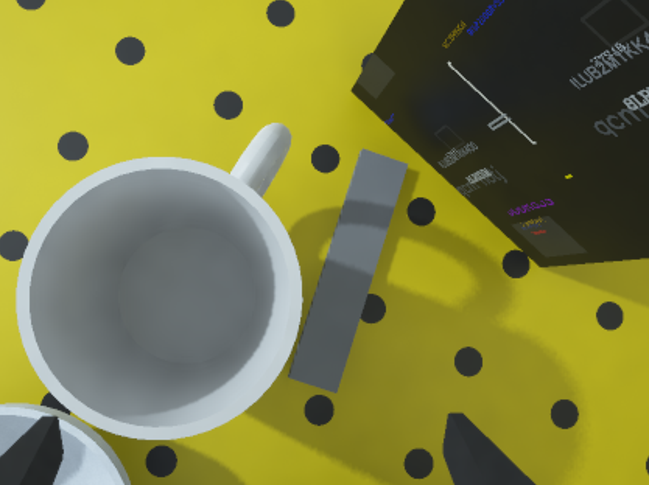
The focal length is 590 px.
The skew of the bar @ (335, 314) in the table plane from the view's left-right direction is 72°.
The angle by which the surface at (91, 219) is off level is 89°.
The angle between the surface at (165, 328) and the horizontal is 0°.
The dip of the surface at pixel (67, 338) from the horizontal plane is 89°.
